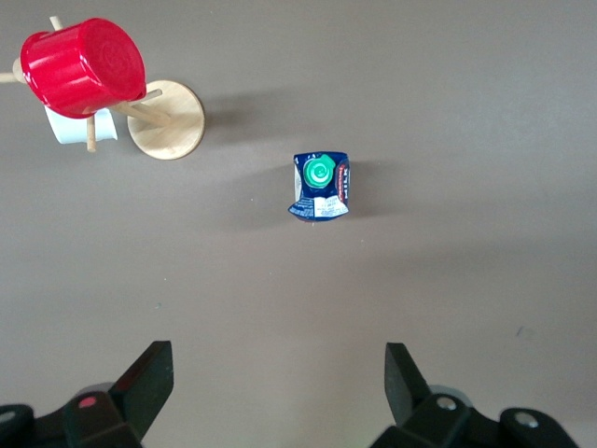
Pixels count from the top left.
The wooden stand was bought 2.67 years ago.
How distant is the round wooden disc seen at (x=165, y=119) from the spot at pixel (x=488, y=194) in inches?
My estimate is 20.6 inches.
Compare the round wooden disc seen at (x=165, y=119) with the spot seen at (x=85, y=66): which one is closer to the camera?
The spot seen at (x=85, y=66) is the nearer one.
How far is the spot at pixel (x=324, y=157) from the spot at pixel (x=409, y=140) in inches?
Around 9.4 inches.
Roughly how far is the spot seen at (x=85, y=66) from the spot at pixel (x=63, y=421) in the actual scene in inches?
Just about 10.9 inches.
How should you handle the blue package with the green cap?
Grip it gently around its sides, since squeezing too hard could crush it or force out whatever is inside.
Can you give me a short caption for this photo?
A robot gripper hovers over a plain grey surface with a small blue package and a wooden stand holding cups.
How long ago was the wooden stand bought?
The wooden stand was bought 2.67 years ago.
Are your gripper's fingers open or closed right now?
Wide open
